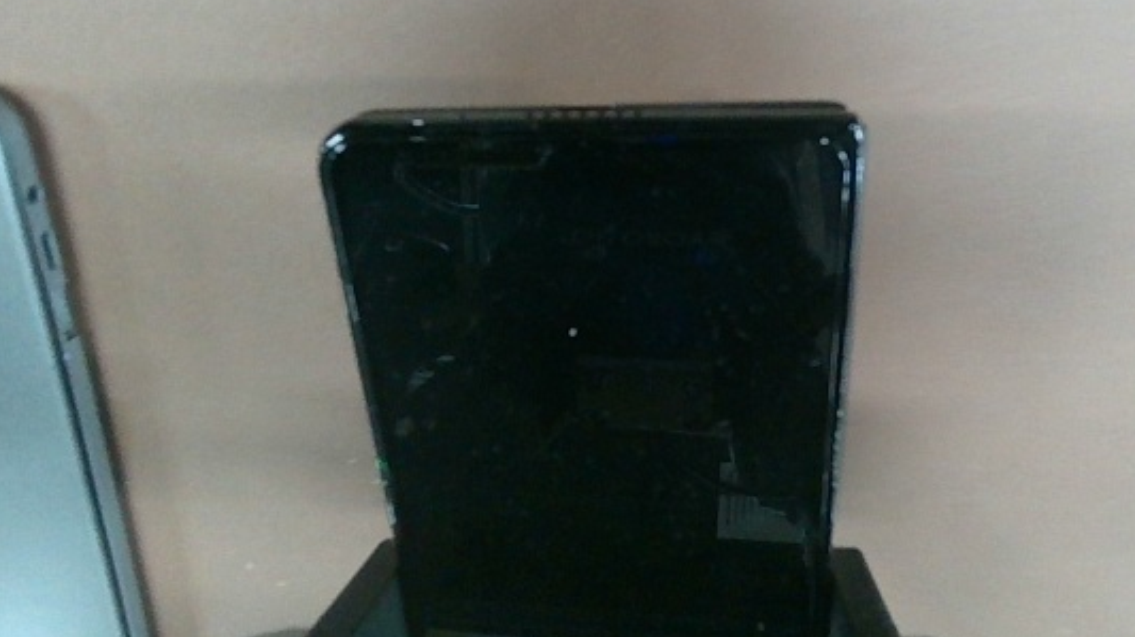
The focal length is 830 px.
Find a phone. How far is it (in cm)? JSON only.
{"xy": [599, 295], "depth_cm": 11.5}
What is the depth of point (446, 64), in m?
0.160
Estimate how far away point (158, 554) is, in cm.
20.5
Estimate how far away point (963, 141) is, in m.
0.163
